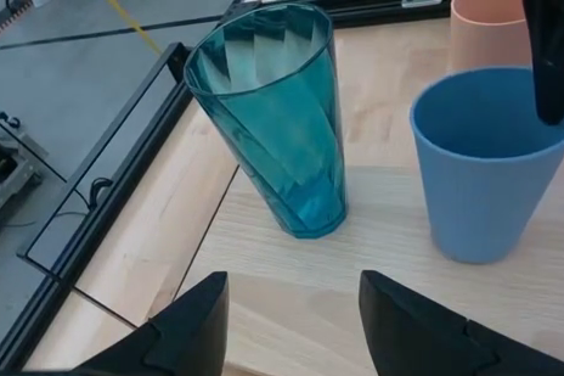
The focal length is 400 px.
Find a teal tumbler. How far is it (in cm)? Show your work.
Position in the image: (260, 74)
Opposite edges: (217, 127), (338, 117)
Span in pixels = √((338 - 217)² + (127 - 117)²) = 121 px
True span ≈ 7.5 cm
Distance from the camera = focal length · true span / span in pixels = 400 · 7.5 / 121 = 24.8 cm
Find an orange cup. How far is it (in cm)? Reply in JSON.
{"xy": [490, 34], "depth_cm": 29.1}
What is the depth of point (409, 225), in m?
0.30
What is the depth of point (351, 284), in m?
0.29
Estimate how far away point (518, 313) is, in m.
0.24
